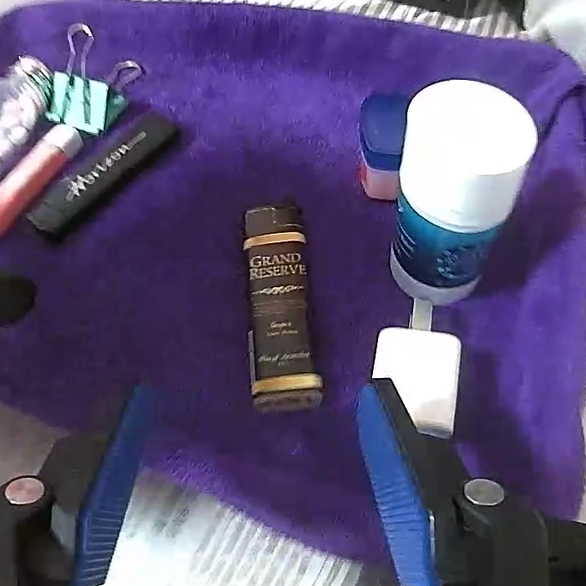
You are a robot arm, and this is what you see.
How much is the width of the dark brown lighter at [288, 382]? The width of the dark brown lighter at [288, 382] is 2.0 cm.
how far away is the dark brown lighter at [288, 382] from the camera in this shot The dark brown lighter at [288, 382] sits 16.5 cm from the camera.
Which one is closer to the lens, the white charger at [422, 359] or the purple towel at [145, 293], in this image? In the depth comparison of the white charger at [422, 359] and the purple towel at [145, 293], the closer one is the white charger.
